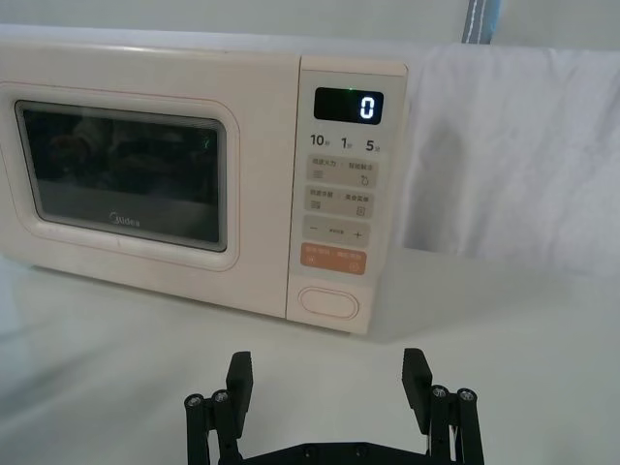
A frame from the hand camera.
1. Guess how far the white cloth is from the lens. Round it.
Around 59 cm
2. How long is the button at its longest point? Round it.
Around 6 cm
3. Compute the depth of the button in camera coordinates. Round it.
Around 36 cm
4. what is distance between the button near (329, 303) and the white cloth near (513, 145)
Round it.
Around 43 cm
